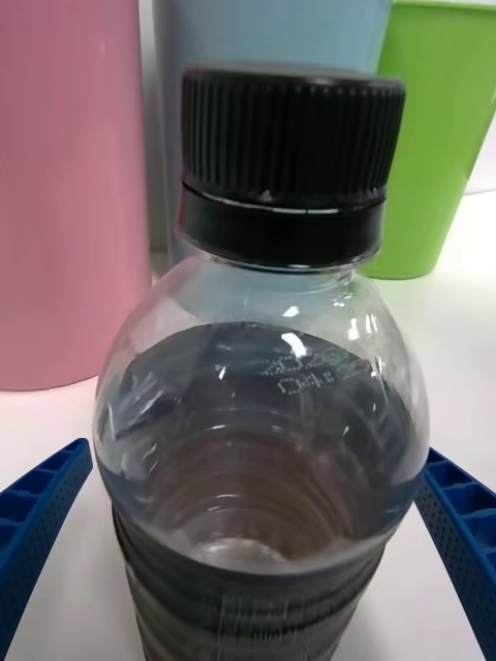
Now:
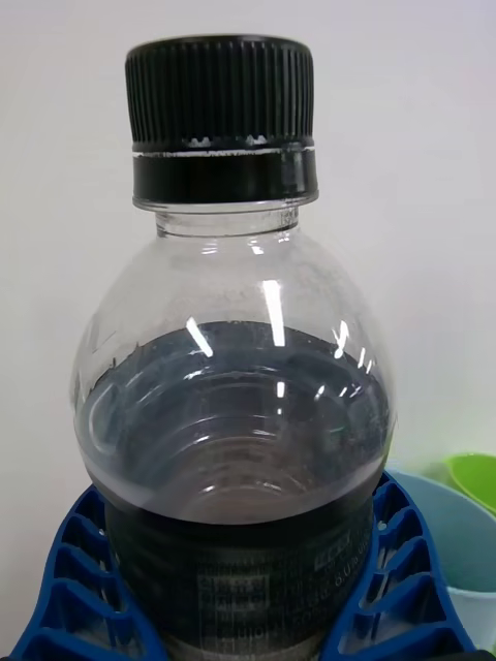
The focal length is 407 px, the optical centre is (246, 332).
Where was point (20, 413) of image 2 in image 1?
out of view
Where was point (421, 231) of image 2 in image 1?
out of view
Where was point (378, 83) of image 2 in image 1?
out of view
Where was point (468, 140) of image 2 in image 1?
out of view
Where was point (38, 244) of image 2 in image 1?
out of view
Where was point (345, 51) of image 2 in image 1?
out of view
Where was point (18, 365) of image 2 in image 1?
out of view
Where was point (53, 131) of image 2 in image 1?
out of view
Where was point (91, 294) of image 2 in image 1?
out of view
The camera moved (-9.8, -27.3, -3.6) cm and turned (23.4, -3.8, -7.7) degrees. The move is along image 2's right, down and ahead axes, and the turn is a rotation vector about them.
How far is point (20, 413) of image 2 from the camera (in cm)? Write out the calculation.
Same point in image 1: out of view, so can't triangulate
Estimated depth ≈ 30.3 cm
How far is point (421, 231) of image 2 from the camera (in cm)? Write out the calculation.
Same point in image 1: out of view, so can't triangulate
Estimated depth ≈ 40.2 cm
